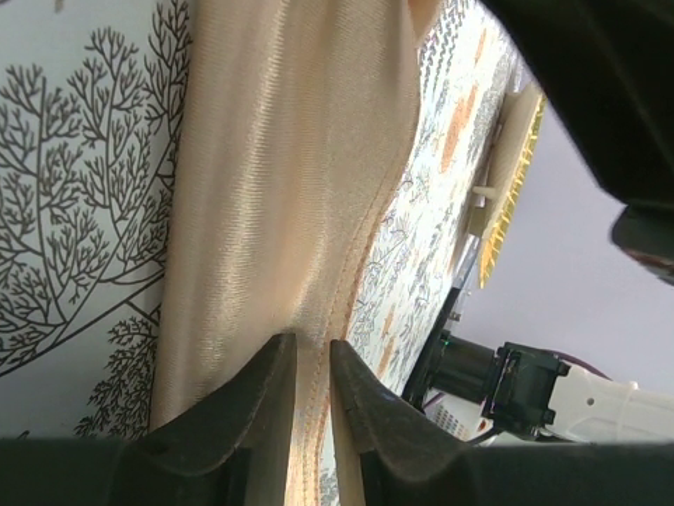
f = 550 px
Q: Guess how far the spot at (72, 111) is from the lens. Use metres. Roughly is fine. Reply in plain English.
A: The distance from the camera to the spot at (72, 111) is 0.07 m.
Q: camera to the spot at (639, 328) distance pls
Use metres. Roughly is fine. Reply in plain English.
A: The estimated depth of the spot at (639, 328) from the camera is 0.77 m.
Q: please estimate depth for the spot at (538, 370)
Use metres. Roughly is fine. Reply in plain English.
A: In camera coordinates, the spot at (538, 370) has a depth of 0.53 m.
